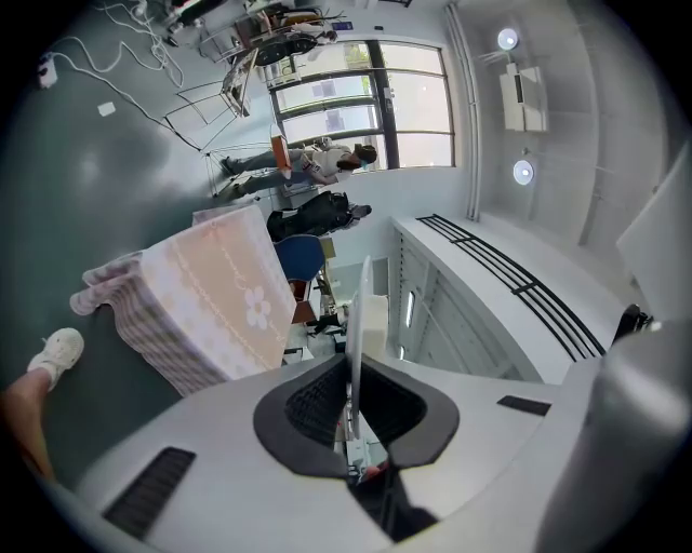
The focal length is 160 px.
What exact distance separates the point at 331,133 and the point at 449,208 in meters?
3.568

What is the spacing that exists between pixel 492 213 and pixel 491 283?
10.638 ft

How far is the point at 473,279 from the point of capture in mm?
1659

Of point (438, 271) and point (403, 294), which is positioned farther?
point (403, 294)

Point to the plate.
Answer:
[358, 302]

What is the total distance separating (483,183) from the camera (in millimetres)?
3217

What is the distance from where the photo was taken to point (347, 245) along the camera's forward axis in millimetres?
4267

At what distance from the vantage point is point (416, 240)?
2755mm

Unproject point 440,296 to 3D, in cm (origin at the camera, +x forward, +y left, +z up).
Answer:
(267.4, -168.0, -42.0)

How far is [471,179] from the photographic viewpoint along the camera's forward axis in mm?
3247

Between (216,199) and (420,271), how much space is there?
3584 mm

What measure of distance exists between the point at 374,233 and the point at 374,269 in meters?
1.105

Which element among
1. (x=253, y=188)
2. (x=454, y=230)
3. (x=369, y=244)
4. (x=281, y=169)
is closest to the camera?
(x=281, y=169)

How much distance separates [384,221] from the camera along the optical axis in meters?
4.002

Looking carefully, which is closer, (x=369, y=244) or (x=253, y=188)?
(x=253, y=188)

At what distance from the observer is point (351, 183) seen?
3482mm

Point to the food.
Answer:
(372, 323)

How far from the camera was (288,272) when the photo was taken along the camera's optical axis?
4.643ft

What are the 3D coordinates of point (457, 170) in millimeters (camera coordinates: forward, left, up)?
(3343, -2895, 2700)
